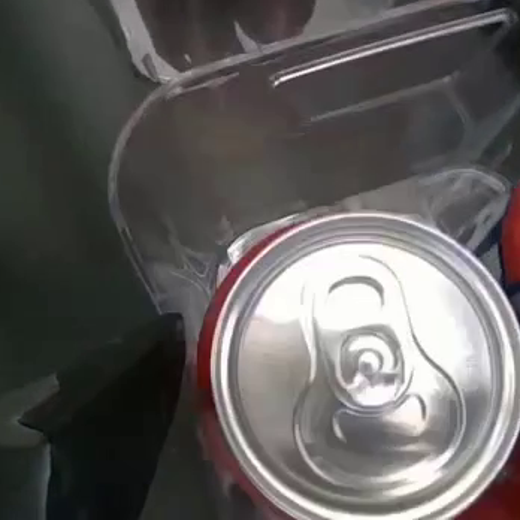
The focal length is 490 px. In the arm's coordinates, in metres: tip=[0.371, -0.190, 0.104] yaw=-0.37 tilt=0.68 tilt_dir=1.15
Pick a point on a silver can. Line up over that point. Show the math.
Silver can: pixel (365, 338)
Where the gripper would land: (341, 336)
Gap right in the picture ≈ 0.001 m
Gap up in the picture ≈ -0.004 m
Picture right, in the arm's axes = (cos(yaw), sin(yaw)) = (cos(-0.37), sin(-0.37)) = (0.932, -0.362)
Picture up, in the arm's axes = (-sin(yaw), cos(yaw)) = (0.362, 0.932)
Move = gap right × picture right + gap up × picture up = 0.001 × (0.932, -0.362) + (-0.004) × (0.362, 0.932) = (-0.001, -0.004) m
New position = tip + move = (0.371, -0.190) + (-0.001, -0.004) = (0.370, -0.194) m
Distance to move = √((-0.001)² + (-0.004)²) = 0.004 m
Lined up already (within 0.02 m)? 0.004 < 0.02, so yes
